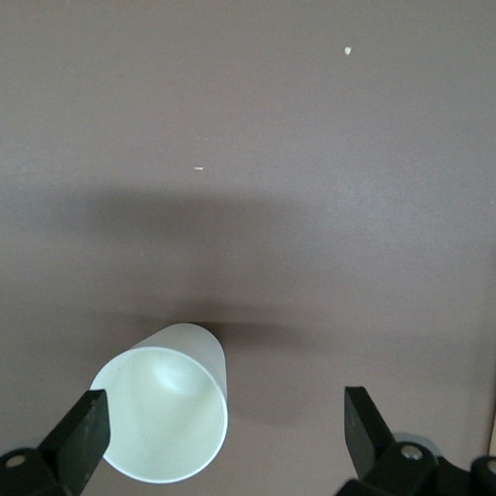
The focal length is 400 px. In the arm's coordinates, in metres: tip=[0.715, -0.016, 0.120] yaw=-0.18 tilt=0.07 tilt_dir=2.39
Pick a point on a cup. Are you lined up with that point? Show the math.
Cup: pixel (165, 384)
Spot straight below the gripper: (245, 321)
Gap right in the image ≈ -0.057 m
Gap up in the image ≈ -0.046 m
Image right, in the arm's axes = (cos(yaw), sin(yaw)) = (cos(-0.18), sin(-0.18)) = (0.984, -0.179)
Image up, in the arm's axes = (-sin(yaw), cos(yaw)) = (0.179, 0.984)
Move = gap right × image right + gap up × image up = -0.057 × (0.984, -0.179) + (-0.046) × (0.179, 0.984) = (-0.064, -0.035) m
New position = tip + move = (0.715, -0.016) + (-0.064, -0.035) = (0.651, -0.051) m
Length of the move = √((-0.064)² + (-0.035)²) = 0.073 m
Lined up (within 0.02 m)? 0.073 ≥ 0.02, so no
